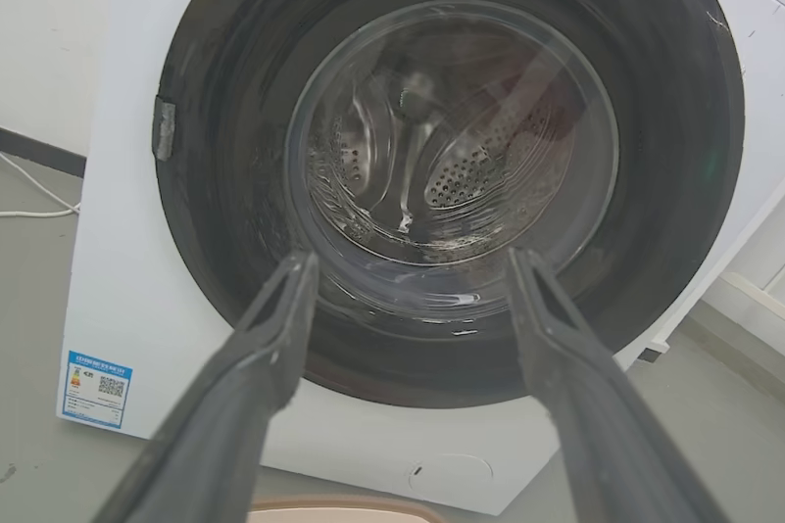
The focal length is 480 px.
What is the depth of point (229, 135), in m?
0.395
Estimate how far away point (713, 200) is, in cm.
42.3
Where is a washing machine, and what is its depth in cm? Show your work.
Location: (429, 80)
Opposite edges: (94, 117), (766, 213)
Size in pixels = √((766 - 94)² + (213 - 117)²) = 679 px
Real size ≈ 63.5 cm
Depth = focal length × real size / size in pixels = 480 × 63.5 / 679 = 44.9 cm
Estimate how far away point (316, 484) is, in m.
0.642
